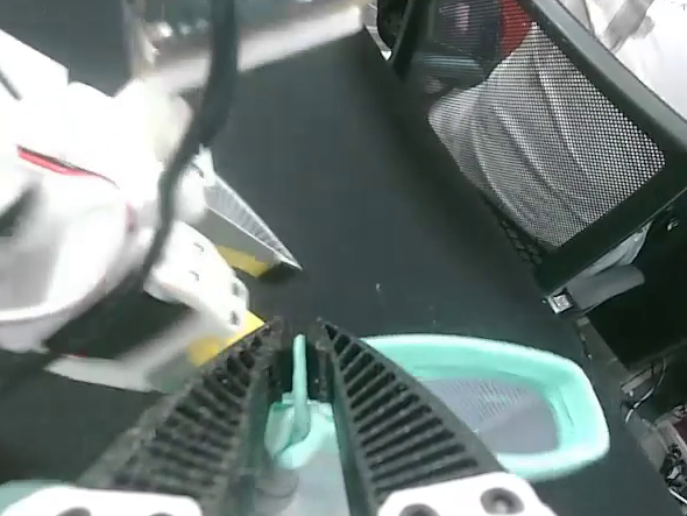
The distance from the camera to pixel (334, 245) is 42.8 cm.
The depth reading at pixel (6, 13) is 42.2 cm.
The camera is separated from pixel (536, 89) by 57.8 cm.
